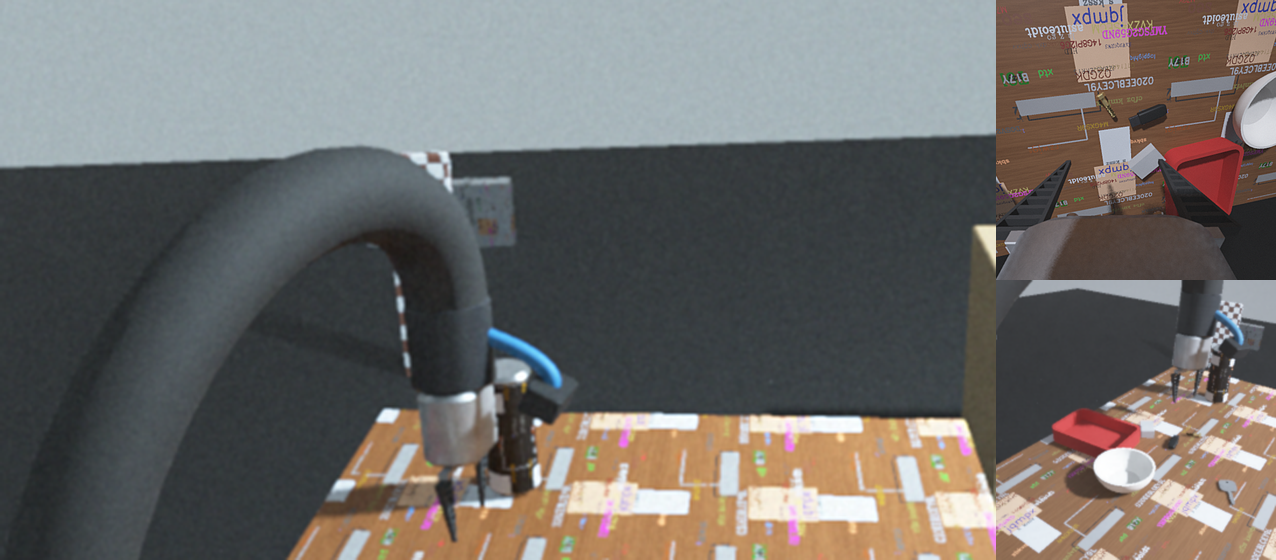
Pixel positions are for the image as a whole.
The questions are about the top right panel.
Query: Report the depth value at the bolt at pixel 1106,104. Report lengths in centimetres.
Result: 16.8 centimetres
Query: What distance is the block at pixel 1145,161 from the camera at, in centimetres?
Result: 20.7 centimetres
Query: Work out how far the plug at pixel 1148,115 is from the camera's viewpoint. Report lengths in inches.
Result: 7.3 inches
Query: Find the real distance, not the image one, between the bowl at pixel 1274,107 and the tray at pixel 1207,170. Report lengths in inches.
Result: 4.9 inches
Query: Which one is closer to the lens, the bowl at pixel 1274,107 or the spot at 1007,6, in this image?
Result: the spot at 1007,6
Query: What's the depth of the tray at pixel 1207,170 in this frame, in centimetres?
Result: 26.4 centimetres
